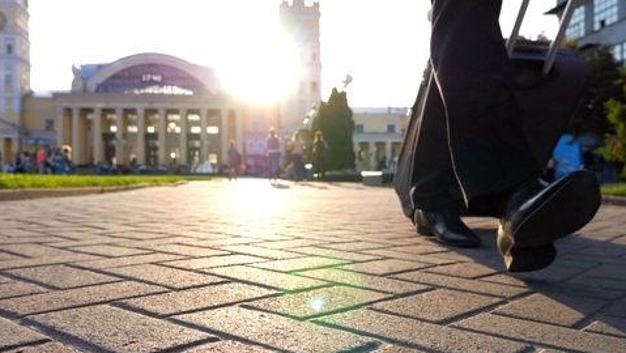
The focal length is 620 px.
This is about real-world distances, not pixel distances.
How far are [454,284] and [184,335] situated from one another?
129 cm

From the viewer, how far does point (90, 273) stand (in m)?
2.67

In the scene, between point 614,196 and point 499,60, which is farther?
point 614,196

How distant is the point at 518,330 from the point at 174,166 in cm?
6113

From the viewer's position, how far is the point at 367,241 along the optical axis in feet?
13.8

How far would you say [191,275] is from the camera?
8.73 ft

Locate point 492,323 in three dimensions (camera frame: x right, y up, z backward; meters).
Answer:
(0.55, -0.45, -1.91)

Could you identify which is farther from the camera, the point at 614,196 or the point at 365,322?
the point at 614,196

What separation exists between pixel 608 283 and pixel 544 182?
746mm

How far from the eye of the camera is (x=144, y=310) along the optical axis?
198 cm

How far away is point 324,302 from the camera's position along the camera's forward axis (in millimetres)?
2142

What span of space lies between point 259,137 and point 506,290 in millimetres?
72256

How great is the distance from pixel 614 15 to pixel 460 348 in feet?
129

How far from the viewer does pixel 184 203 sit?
30.8 feet

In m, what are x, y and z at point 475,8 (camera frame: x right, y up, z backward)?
(0.63, 0.65, -2.47)

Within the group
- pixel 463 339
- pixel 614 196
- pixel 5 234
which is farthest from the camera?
pixel 614 196

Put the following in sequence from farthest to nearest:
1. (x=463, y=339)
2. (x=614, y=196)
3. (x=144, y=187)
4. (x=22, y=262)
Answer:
(x=144, y=187) > (x=614, y=196) > (x=22, y=262) > (x=463, y=339)

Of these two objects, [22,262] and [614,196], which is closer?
[22,262]

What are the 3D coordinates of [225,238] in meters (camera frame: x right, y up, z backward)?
(-0.60, -0.42, -4.22)

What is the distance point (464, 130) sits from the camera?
8.09ft

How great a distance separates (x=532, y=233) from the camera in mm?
2106

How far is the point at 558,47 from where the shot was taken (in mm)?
2767

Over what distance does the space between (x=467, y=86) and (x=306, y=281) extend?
1009 millimetres
